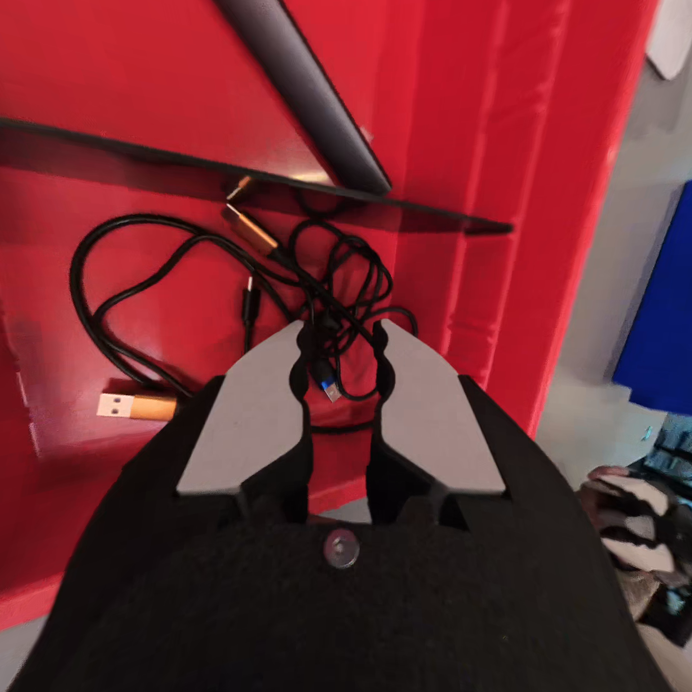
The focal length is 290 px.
Q1. How far are the surface at x=612, y=515 and the surface at x=452, y=320 from each other?
A1. Approx. 0.416 m

Q2. Which has more distance from the camera: the surface at x=231, y=441 or the surface at x=452, y=320?
A2. The surface at x=452, y=320

Q3. I want to know how far the surface at x=137, y=381 is from the camera.
A3. Approx. 0.136 m

Q4. Which object has the greater depth, the surface at x=594, y=373 or the surface at x=415, y=247?
A4. The surface at x=594, y=373

Q5. What distance is the surface at x=362, y=348 from the camera at?
A5. Approx. 0.196 m

Q6. Guess how far the surface at x=612, y=515 is from the lens.
A6. Approx. 0.365 m

